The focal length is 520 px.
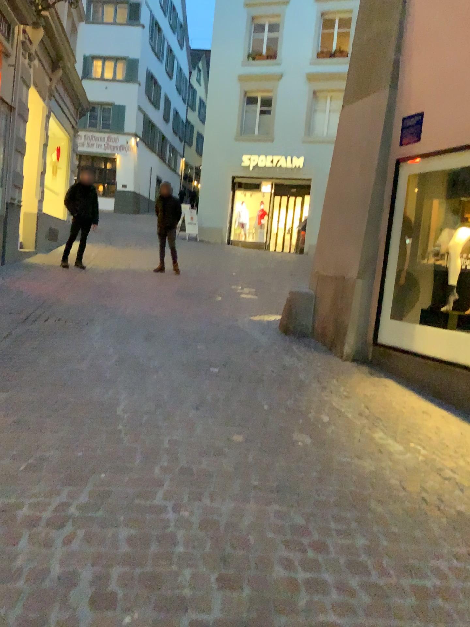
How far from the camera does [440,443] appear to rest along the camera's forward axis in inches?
139

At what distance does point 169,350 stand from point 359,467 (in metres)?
2.28

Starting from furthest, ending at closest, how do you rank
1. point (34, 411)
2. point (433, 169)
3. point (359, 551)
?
point (433, 169), point (34, 411), point (359, 551)

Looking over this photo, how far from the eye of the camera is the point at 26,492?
2.21 meters

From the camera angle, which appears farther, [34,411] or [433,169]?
[433,169]

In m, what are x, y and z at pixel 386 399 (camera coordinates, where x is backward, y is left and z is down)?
(-4.30, -1.27, 0.77)

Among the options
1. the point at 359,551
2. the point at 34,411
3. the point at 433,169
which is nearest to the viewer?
the point at 359,551

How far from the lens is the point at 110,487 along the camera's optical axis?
7.64ft

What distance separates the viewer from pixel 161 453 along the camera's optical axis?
2738 mm

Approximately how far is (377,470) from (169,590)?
161 cm

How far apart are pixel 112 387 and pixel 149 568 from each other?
6.25ft

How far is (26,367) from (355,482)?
2463mm

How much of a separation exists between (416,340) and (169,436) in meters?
2.64

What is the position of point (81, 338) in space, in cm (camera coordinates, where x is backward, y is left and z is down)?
(-477, 141, 29)

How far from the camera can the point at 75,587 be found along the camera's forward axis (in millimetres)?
1695

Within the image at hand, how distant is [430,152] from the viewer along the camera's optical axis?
457cm

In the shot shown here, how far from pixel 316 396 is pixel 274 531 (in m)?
1.94

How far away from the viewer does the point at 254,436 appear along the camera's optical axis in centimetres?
317

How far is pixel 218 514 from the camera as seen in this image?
224cm

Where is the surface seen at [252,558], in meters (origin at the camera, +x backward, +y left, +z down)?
(-2.00, -0.07, 0.97)

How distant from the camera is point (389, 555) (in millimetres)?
2193
